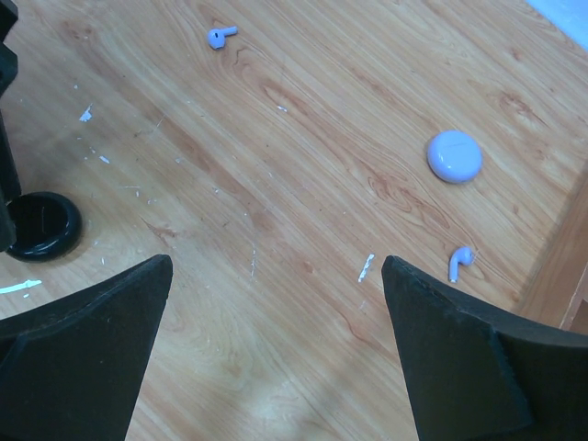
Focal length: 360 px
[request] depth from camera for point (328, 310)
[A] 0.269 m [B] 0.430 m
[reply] A
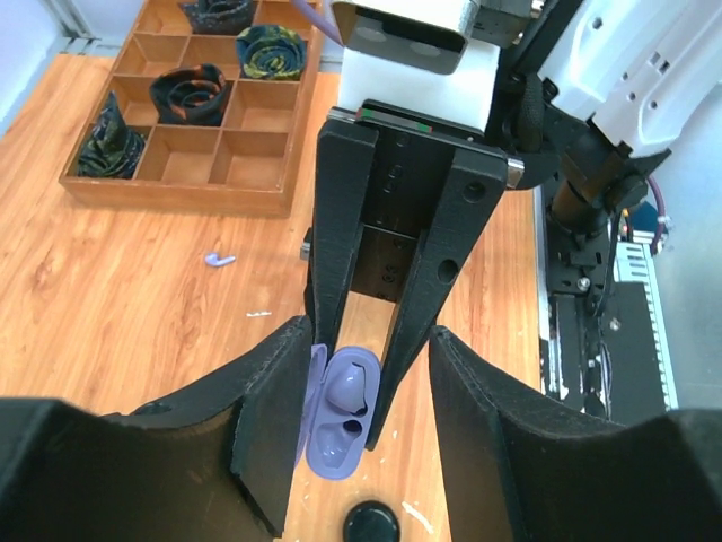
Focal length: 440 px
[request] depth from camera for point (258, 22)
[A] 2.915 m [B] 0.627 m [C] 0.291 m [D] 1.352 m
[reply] B
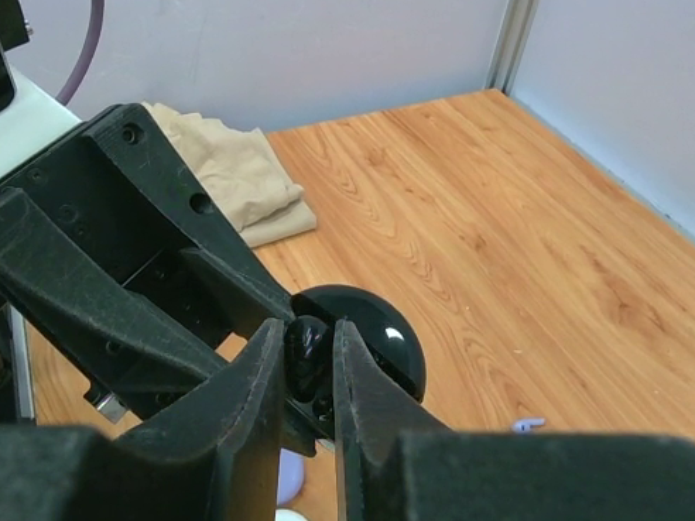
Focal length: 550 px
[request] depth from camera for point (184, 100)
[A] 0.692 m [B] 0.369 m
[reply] A
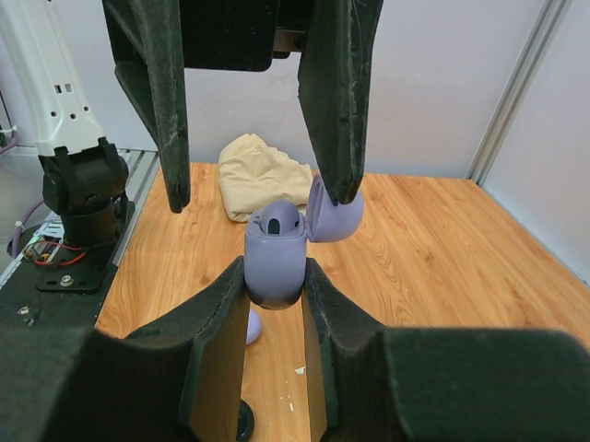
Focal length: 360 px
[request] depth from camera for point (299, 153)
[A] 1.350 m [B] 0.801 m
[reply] B
